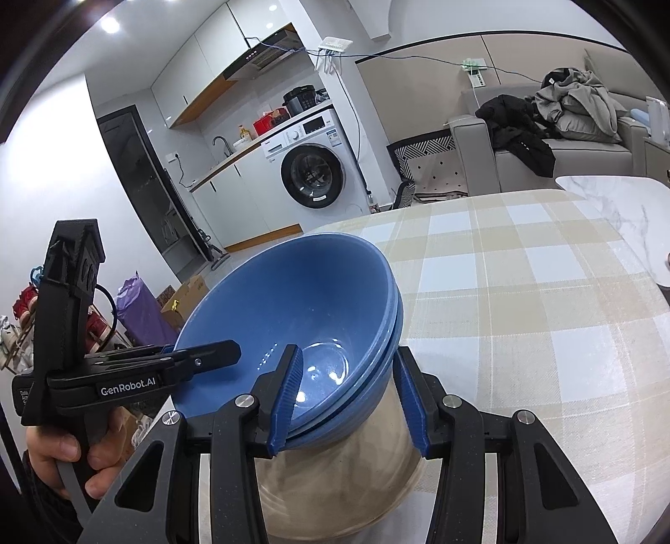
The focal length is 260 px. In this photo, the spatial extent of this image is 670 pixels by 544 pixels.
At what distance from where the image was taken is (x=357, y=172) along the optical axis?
1.72 m

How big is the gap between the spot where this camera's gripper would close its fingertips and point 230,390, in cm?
11.2

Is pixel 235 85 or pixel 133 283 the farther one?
pixel 235 85

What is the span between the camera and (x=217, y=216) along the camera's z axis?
2552 millimetres

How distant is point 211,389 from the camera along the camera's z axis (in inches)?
6.52

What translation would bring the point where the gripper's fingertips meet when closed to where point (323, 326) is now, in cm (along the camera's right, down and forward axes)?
(-2.0, -0.6, 8.4)

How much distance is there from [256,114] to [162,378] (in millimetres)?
2830

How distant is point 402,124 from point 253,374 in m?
2.30

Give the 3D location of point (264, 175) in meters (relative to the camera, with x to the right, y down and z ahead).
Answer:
(-0.715, -1.000, 2.016)

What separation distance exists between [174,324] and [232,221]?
1539mm

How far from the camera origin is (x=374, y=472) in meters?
0.17

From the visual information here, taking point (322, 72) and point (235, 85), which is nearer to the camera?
point (322, 72)

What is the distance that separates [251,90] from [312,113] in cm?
112.0

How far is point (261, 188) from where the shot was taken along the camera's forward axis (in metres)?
2.13

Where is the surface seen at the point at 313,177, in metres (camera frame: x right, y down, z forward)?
(-0.265, -0.898, 1.915)

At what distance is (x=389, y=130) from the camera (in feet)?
6.32

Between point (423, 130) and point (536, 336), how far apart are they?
2195mm

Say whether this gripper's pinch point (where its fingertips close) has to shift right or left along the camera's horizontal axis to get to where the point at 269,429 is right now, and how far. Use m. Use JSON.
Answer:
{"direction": "left", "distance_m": 0.024}

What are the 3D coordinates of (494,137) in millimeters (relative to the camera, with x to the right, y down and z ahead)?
(828, -846, 1076)

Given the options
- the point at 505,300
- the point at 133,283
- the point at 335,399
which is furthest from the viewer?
the point at 133,283

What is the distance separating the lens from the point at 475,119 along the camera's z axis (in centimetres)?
109.8

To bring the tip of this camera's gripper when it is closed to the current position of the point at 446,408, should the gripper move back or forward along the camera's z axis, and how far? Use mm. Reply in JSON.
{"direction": "back", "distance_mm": 58}

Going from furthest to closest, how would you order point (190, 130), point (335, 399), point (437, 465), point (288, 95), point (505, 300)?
point (190, 130)
point (288, 95)
point (505, 300)
point (437, 465)
point (335, 399)

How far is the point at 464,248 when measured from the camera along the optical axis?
378mm

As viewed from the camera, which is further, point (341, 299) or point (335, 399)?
point (341, 299)

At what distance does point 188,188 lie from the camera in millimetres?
2422

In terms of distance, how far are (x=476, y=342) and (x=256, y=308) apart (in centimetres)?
21.7
